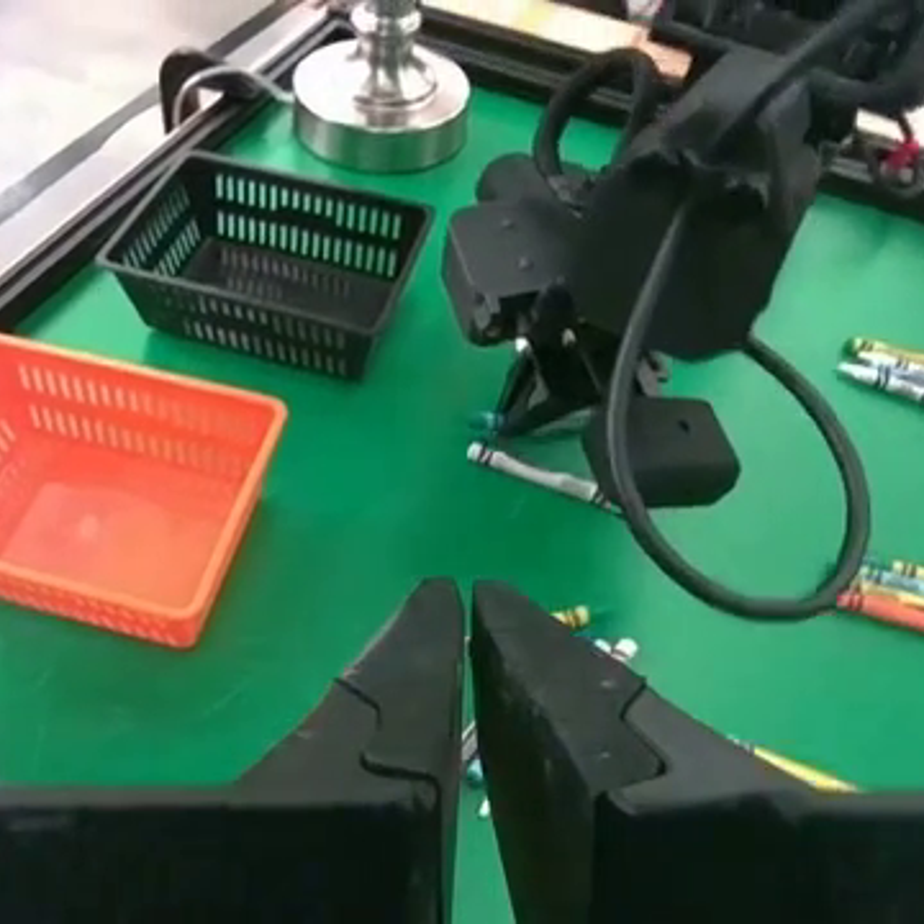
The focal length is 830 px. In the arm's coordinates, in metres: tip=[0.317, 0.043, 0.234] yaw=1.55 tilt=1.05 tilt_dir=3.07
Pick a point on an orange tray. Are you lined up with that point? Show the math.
Orange tray: pixel (62, 483)
Spot straight below the gripper: below the image
Offset right in the image ≈ -0.153 m
Offset up in the image ≈ 0.201 m
Image right, in the arm's axes = (cos(yaw), sin(yaw)) = (cos(1.55), sin(1.55)) = (0.021, 1.000)
Image up, in the arm's axes = (-sin(yaw), cos(yaw)) = (-1.000, 0.021)
Move = offset right × image right + offset up × image up = -0.153 × (0.021, 1.000) + 0.201 × (-1.000, 0.021) = (-0.204, -0.149) m
Target = tip + move = (0.317, 0.043) + (-0.204, -0.149) = (0.113, -0.106) m
Distance to move = √((-0.204)² + (-0.149)²) = 0.253 m
Lined up (within 0.02 m)? 0.253 ≥ 0.02, so no
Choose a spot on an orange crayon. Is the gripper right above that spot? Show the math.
Orange crayon: pixel (873, 604)
Spot straight below the gripper: below the image
Offset right in the image ≈ 0.234 m
Offset up in the image ≈ 0.144 m
Image right, in the arm's axes = (cos(yaw), sin(yaw)) = (cos(1.55), sin(1.55)) = (0.021, 1.000)
Image up, in the arm's axes = (-sin(yaw), cos(yaw)) = (-1.000, 0.021)
Move = offset right × image right + offset up × image up = 0.234 × (0.021, 1.000) + 0.144 × (-1.000, 0.021) = (-0.139, 0.237) m
Target = tip + move = (0.317, 0.043) + (-0.139, 0.237) = (0.178, 0.280) m
Distance to move = √((-0.139)² + 0.237²) = 0.275 m
Lined up (within 0.02 m)? 0.275 ≥ 0.02, so no
